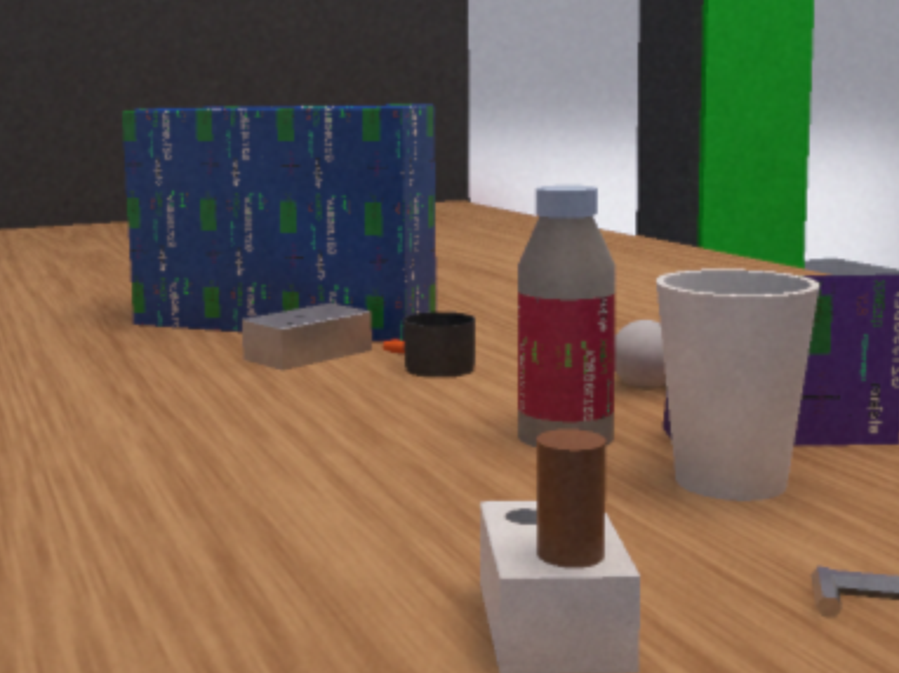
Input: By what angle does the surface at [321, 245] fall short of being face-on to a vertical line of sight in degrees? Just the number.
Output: 90
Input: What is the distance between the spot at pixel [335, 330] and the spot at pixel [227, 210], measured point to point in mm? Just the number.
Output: 139
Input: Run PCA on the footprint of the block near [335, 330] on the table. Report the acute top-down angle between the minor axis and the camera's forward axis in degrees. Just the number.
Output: 45
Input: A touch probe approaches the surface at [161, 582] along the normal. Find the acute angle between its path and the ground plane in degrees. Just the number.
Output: 90
